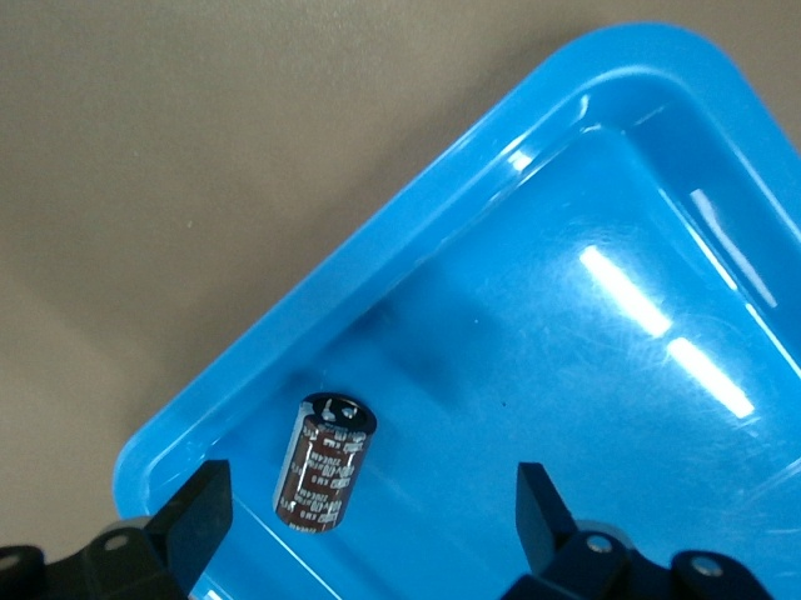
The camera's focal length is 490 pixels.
teleop here, will the capacitor located at 326,463 fit between the pads at 5cm open?
A) No B) Yes
Answer:
B
Longest side of the capacitor located at 326,463 — how long?
A) 3.0cm B) 9.1cm C) 5.2cm
Answer:
C
